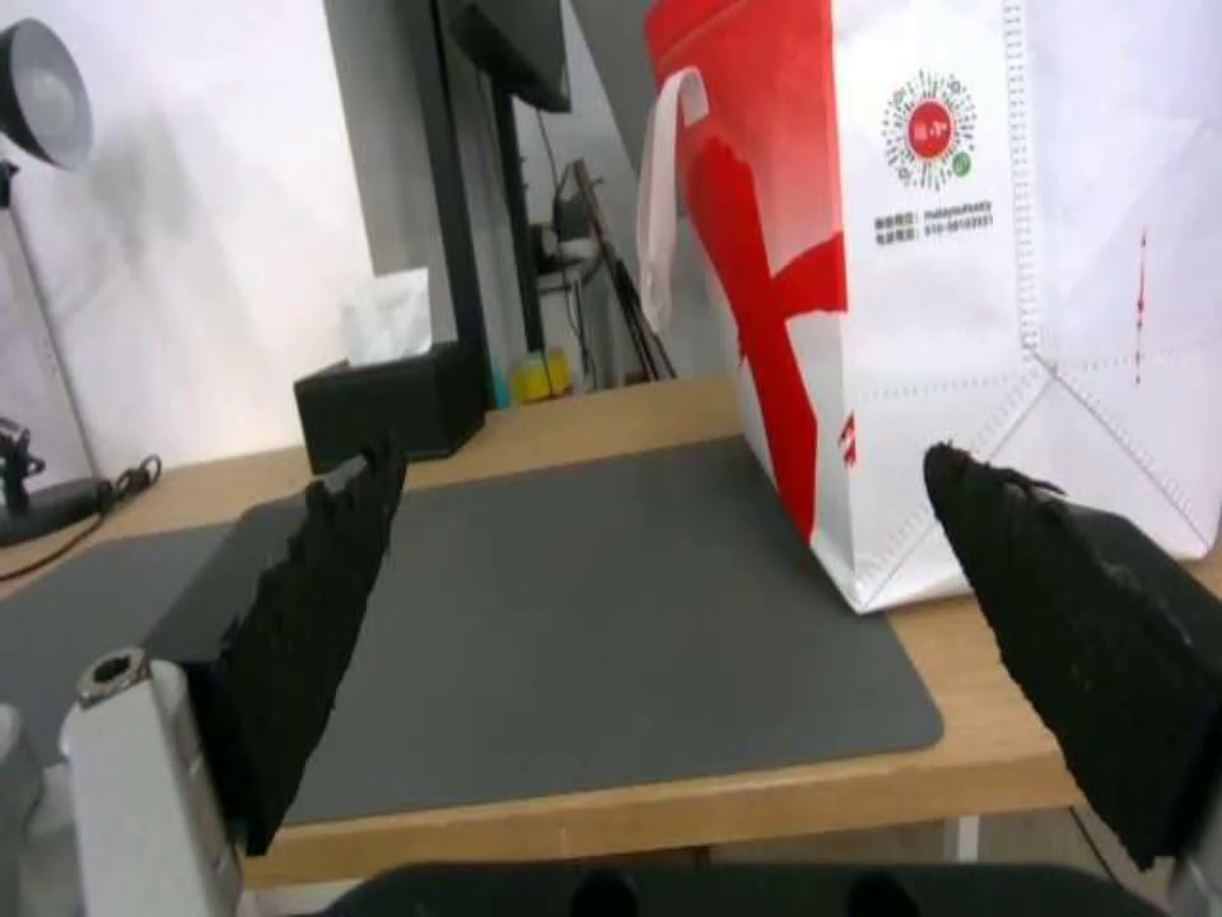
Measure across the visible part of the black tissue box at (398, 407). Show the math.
True size ≈ 23.1 cm
Edge pixels: (303, 427), (482, 391)
Apparent size = sqrt((482 - 303)^2 + (427 - 391)^2) = 183 px
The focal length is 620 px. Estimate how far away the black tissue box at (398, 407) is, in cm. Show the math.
Depth = focal length * true size / apparent size = 620 * 23.1 / 183 = 78.3 cm
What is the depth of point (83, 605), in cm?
57.8
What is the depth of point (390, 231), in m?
0.973
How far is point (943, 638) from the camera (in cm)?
34.5
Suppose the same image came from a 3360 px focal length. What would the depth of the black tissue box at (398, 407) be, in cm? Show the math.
Depth = focal length * true size / apparent size = 3360 * 23.1 / 183 = 424.1 cm
